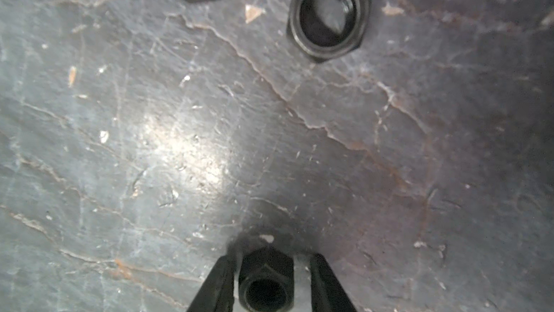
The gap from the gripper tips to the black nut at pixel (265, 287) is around 0.2 inches.
